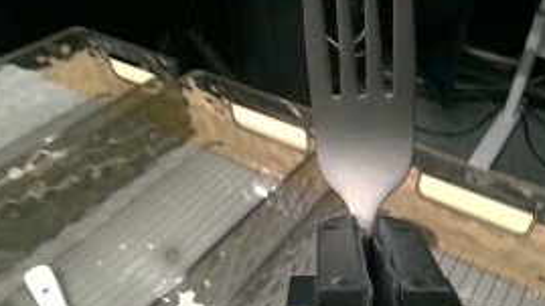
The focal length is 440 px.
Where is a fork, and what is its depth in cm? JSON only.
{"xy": [363, 116], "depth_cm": 10.7}
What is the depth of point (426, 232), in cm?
34.1
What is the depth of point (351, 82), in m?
0.107
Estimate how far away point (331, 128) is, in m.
0.109
